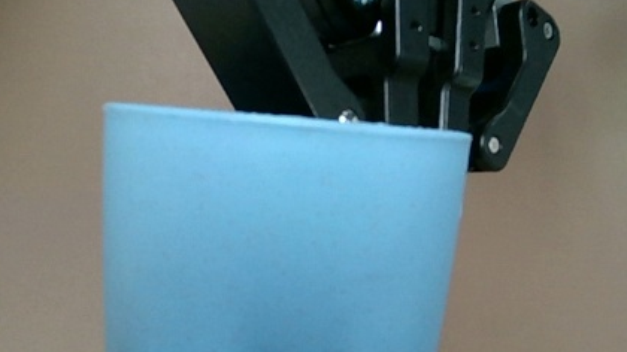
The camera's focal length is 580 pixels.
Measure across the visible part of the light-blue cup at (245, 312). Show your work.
Actual span ≈ 6.5 cm
Edge pixels: (106, 312), (442, 312)
Apparent span = 442 - 106 = 336 px
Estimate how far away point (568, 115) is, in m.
0.63
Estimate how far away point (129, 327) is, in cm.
10.4
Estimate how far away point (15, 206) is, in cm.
46.2
